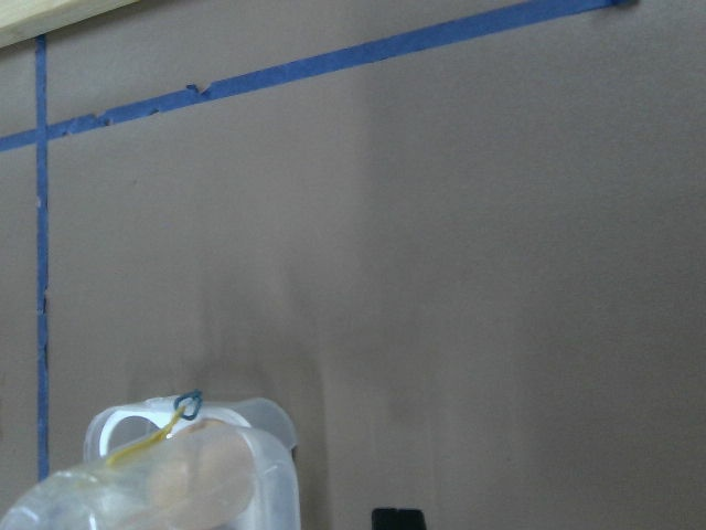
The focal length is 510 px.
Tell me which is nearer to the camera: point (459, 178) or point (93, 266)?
point (459, 178)

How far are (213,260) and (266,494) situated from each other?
0.395 ft

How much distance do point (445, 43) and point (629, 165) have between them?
9.3 cm

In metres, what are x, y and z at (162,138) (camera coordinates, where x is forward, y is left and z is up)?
(0.291, 0.109, 0.071)

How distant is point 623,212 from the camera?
0.645 feet

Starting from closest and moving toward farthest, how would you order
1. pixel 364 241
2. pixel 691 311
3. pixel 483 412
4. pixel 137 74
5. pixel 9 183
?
pixel 691 311 → pixel 483 412 → pixel 364 241 → pixel 137 74 → pixel 9 183

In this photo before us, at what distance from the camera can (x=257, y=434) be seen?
0.739 ft

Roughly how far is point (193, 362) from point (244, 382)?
3.4cm

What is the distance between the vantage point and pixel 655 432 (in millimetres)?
190

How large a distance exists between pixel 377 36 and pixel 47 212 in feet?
0.781

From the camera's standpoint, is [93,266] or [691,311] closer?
[691,311]

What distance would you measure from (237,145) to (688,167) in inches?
8.04

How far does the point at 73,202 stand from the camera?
0.318 metres

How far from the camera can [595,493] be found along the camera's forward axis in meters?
0.197

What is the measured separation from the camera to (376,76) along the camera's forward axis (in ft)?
0.784

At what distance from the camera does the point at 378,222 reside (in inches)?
9.31

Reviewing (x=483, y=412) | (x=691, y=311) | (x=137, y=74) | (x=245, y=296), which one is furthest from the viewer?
(x=137, y=74)

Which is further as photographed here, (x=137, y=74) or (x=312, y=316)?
(x=137, y=74)

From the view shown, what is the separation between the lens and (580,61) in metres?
0.204

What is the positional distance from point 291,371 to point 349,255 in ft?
0.212

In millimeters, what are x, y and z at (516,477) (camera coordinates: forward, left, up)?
(209, -66, -88)

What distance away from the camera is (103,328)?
0.305 meters

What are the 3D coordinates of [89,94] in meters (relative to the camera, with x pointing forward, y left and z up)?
(0.315, 0.163, 0.104)
